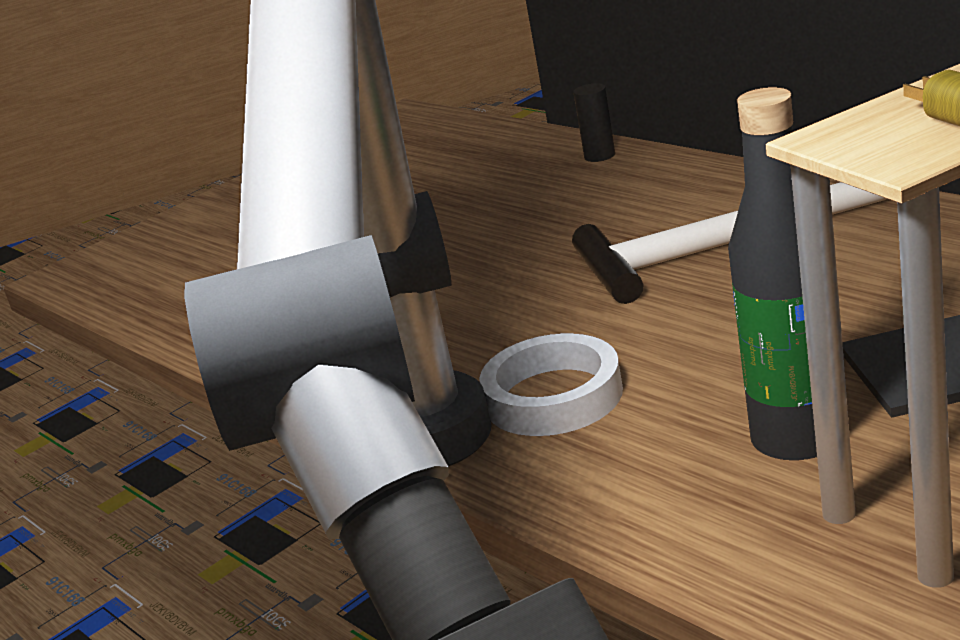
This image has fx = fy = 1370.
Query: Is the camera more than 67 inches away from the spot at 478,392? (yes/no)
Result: no
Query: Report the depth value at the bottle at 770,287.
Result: Approximately 31.8 inches.
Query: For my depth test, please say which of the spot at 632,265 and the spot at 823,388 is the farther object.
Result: the spot at 632,265
